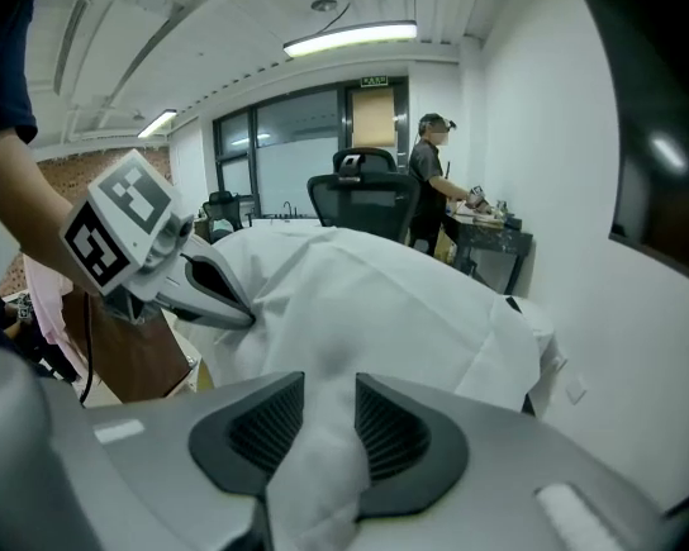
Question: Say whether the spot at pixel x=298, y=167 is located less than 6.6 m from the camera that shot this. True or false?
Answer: True

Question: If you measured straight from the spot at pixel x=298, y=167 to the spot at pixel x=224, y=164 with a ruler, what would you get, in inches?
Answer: Best guess: 62.8 in.

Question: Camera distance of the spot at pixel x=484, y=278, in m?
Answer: Depth: 1.468 m.

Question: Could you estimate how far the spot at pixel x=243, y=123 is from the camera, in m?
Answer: The camera is 2.537 m from the spot at pixel x=243, y=123.

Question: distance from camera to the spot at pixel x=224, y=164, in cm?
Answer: About 292.0 cm.

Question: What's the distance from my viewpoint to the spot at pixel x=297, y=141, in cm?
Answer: 254.5 cm.

